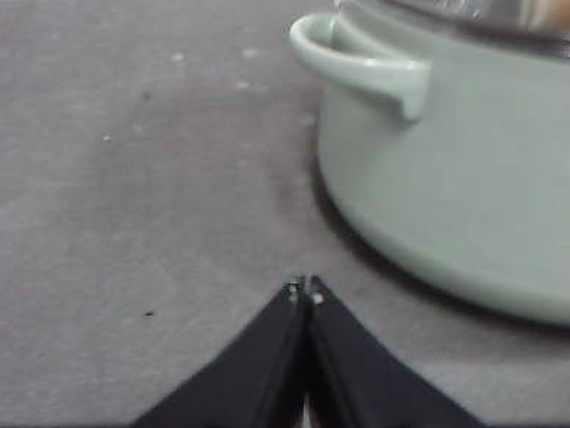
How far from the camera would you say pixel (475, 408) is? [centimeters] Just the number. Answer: 26.9
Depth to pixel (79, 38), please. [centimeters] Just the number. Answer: 61.1
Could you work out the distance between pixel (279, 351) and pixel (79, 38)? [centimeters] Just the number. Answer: 57.5
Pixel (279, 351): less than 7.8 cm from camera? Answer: No.
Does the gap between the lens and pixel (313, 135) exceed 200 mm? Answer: Yes.
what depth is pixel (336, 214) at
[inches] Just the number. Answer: 15.0
